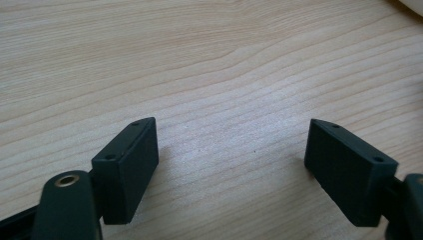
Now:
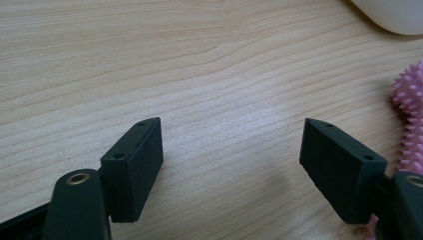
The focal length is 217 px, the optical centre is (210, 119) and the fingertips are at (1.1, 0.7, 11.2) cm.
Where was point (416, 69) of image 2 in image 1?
out of view
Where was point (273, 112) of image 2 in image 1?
[298, 122]
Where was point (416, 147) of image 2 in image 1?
out of view
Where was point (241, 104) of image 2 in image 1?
[261, 113]
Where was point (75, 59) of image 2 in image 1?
[87, 71]
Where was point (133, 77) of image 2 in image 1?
[145, 87]
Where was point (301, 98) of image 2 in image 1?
[330, 105]
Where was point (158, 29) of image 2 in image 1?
[171, 36]
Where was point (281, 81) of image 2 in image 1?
[306, 86]
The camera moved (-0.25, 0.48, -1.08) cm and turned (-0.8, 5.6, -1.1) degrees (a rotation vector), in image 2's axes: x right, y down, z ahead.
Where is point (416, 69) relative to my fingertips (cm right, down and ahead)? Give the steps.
Match in image 1: out of view, so can't triangulate
Depth by eye ≈ 12.7 cm
Right of the camera ≈ 12.2 cm
Down from the camera ≈ -3.0 cm
From the fingertips = (right, down, depth) − fingertips = (12.2, -3.0, 12.7) − (1.1, 0.7, 11.2) = (11.1, -3.7, 1.5) cm
Would the fingertips close on that exact spot? no
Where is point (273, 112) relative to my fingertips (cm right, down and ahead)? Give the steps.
Match in image 1: (298, 122)
Lens distortion: small
Without the rotation = (298, 122) rotated by (0.8, -5.6, 1.1) degrees = (274, 120)
Parallax in y = 120 − 112 = 8 px, too small to triangulate
Depth by eye ≈ 12.9 cm
Right of the camera = (x − centre x) × depth / focal length = (273 − 210) × 12.9 / 217 = 3.7 cm
Down from the camera = (y − centre y) × depth / focal length = (112 − 119) × 12.9 / 217 = -0.4 cm
From the fingertips = (right, down, depth) − fingertips = (3.7, -0.4, 12.9) − (1.1, 0.7, 11.2) = (2.6, -1.1, 1.7) cm
Would the fingertips close on that exact spot? no
